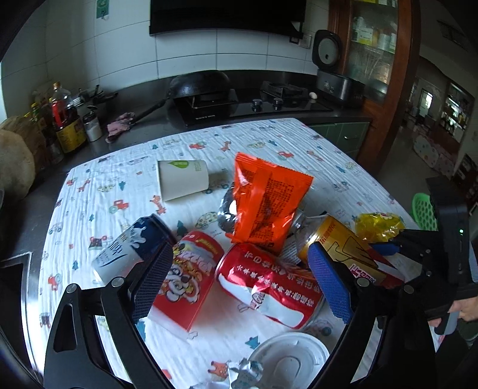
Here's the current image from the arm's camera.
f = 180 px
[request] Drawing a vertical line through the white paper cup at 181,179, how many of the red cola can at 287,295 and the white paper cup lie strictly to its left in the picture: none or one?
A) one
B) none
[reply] B
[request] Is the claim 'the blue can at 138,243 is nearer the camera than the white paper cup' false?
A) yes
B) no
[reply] B
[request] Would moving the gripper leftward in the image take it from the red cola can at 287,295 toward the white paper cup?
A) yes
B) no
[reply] A
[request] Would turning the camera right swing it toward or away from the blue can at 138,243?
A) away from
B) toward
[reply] A
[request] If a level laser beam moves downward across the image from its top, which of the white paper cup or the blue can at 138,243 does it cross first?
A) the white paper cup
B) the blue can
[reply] A
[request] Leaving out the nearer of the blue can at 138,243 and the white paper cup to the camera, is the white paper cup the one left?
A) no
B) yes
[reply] B
